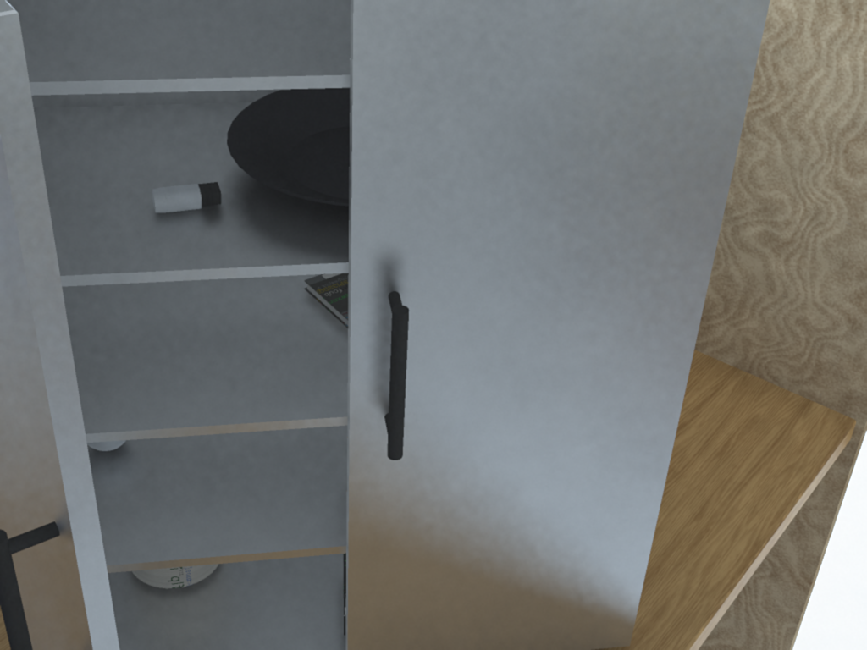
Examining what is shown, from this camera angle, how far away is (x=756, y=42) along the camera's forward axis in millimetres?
746

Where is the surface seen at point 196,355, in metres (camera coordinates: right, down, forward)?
(-0.182, 0.024, 0.940)

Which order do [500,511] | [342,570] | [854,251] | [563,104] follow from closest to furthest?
[563,104] → [500,511] → [342,570] → [854,251]

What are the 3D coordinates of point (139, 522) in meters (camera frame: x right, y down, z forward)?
(-0.235, 0.158, 0.980)

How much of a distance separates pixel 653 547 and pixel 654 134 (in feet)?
1.745

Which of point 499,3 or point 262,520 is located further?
point 262,520

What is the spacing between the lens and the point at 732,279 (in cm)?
136.5

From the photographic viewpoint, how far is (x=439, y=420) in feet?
2.910

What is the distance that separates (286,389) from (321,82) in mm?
267

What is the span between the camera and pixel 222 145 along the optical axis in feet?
3.064

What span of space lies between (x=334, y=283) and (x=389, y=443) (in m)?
0.208

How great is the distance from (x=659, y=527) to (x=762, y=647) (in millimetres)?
499

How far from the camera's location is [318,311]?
99.6 cm

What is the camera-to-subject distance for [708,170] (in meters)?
0.796

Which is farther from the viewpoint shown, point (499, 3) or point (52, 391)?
point (499, 3)

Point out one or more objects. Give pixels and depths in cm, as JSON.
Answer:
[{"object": "plug", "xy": [185, 197], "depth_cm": 84.5}]

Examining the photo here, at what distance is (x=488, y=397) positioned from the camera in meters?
0.881

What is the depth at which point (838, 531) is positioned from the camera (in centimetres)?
211.8
